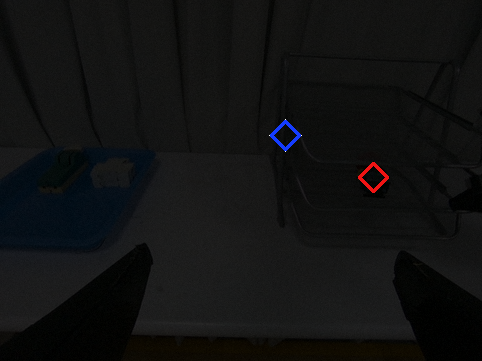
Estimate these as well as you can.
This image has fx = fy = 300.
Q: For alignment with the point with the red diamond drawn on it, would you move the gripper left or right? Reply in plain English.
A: Relative to my fingers, the point with the red diamond drawn on it is on my right.
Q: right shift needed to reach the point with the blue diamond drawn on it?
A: Yes.
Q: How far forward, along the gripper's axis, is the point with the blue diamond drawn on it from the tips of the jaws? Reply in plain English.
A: The axial distance from the jaws to the point with the blue diamond drawn on it is 39.6 centimetres.
